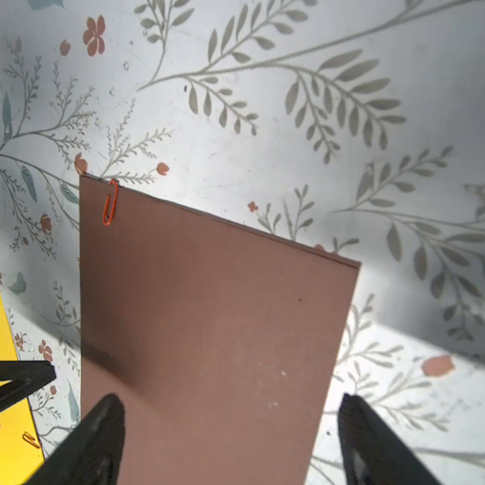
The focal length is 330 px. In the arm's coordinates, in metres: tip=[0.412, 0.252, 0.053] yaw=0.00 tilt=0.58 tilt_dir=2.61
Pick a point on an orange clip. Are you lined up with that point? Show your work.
Orange clip: pixel (106, 217)
Going straight down, the gripper lands at: (289, 345)
Offset right in the picture ≈ -0.103 m
Offset up in the picture ≈ 0.041 m
Picture right, in the arm's axes = (cos(yaw), sin(yaw)) = (cos(0.00), sin(0.00)) = (1.000, 0.000)
Picture up, in the arm's axes = (-sin(yaw), cos(yaw)) = (0.000, 1.000)
Move = offset right * picture right + offset up * picture up = -0.103 * (1.000, 0.000) + 0.041 * (0.000, 1.000) = (-0.103, 0.041) m
Goal = tip + move = (0.412, 0.252) + (-0.103, 0.041) = (0.309, 0.293) m
Distance to move = sqrt((-0.103)^2 + 0.041^2) = 0.111 m
Lined up (within 0.02 m)? 0.111 >= 0.02, so no
